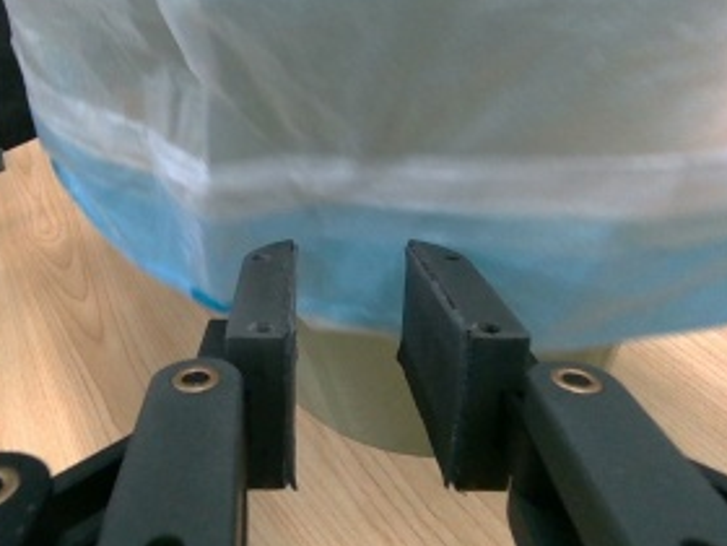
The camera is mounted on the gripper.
Q: does the spot at 390,466 sit closer to the lens than the spot at 27,328 does
Answer in JSON.
A: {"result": true}
Q: Which would the camera see as farther away: the spot at 653,253 or the spot at 14,68? Answer in JSON.
A: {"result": "spot at 14,68"}
Q: How far is the spot at 429,263 from me, looking through this camera (mm)? Answer in JSON.
A: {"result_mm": 97}
Q: Which object lies further away from the lens, the spot at 499,37 or the spot at 627,523? Answer in JSON.
A: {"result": "spot at 499,37"}
